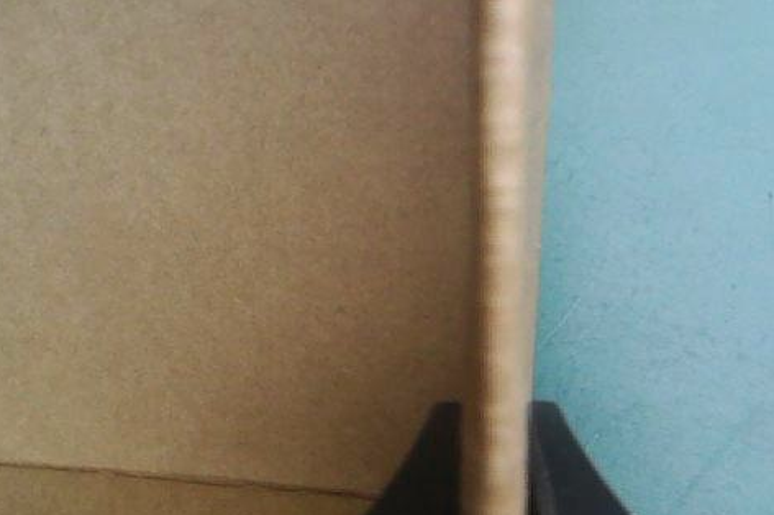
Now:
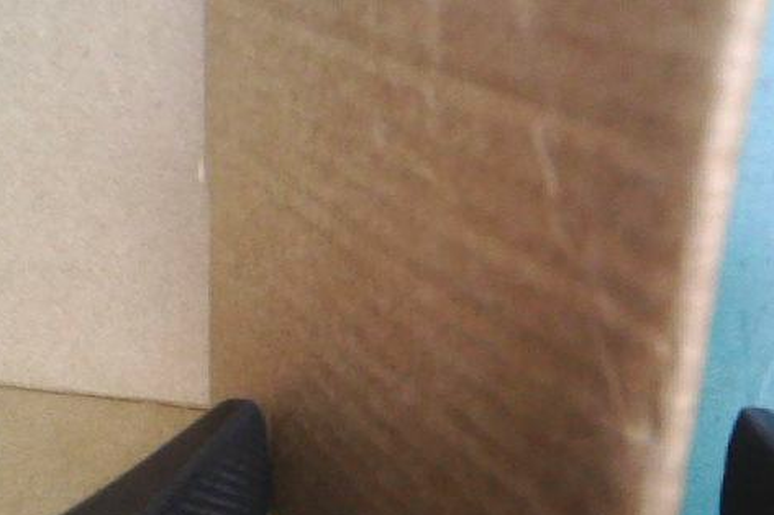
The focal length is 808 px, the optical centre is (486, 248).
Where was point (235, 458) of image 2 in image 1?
on the gripper
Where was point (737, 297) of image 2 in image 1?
[576, 408]
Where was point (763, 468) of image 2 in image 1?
on the gripper
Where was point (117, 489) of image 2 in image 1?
on the gripper
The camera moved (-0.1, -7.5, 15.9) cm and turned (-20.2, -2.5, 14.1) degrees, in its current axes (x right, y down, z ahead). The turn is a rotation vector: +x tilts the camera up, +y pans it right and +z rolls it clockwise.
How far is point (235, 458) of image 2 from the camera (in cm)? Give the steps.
Match in image 1: it moves with the camera, so can't triangulate
Depth ~ 10.7 cm
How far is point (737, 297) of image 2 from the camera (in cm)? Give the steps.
Match in image 1: (576, 408)
Lens distortion: small
Without the rotation = (576, 408) rotated by (20.2, 2.5, -14.1) degrees = (613, 92)
Shift in y = 92 - 297 = -205 px
Pixels from centre = 92 - 248 = -156 px
Depth = (focal length * move down - pixels from centre * move ahead) / shift = (808 * (-7.5) - (-156) * 15.9) / (-205) = (-6060 - (-2480.4)) / (-205) = -3579.6 / (-205) = 17.5 cm
